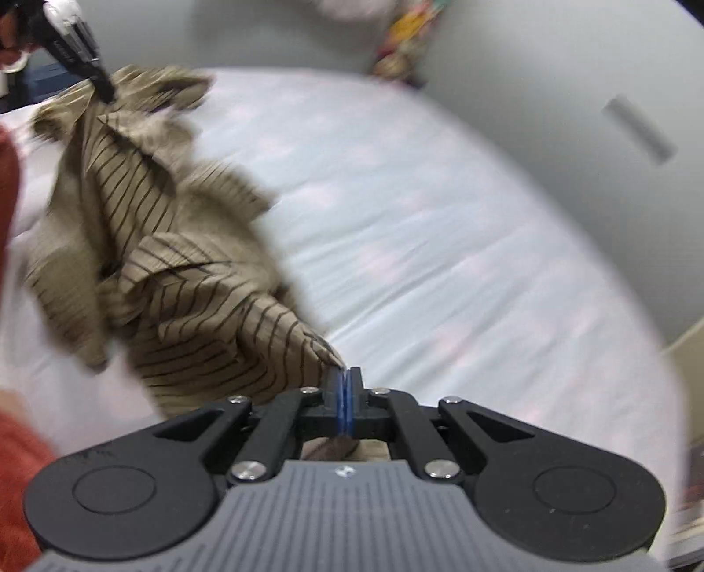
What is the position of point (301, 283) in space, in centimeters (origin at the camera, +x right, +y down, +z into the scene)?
(-5.1, -1.7, 36.8)

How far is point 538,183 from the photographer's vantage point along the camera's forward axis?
1502 mm

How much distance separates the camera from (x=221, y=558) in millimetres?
34

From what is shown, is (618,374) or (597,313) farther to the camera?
(597,313)

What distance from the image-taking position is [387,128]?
78.9cm

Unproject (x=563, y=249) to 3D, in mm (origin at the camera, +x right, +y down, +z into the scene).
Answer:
(594, -134, 765)

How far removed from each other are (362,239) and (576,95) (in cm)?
166.6

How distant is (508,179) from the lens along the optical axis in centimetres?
92.8

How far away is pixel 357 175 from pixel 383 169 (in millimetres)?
85

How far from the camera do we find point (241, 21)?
1.111m

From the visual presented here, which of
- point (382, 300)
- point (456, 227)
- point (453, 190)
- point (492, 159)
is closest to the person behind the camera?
point (382, 300)

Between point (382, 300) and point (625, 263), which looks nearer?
point (382, 300)

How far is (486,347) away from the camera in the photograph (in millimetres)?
413

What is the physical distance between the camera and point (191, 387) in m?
0.208

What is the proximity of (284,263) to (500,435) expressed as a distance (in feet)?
1.093

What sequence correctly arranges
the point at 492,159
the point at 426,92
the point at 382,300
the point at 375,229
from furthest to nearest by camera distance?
the point at 426,92 → the point at 492,159 → the point at 375,229 → the point at 382,300

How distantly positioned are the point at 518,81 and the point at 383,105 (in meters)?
1.097

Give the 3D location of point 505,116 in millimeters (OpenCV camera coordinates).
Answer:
(885, -1017, 1506)

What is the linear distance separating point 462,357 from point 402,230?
219 millimetres

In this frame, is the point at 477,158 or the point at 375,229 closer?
the point at 375,229

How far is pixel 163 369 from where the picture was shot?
209 millimetres

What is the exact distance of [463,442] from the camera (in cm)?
7.1

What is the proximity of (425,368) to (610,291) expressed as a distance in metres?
0.811
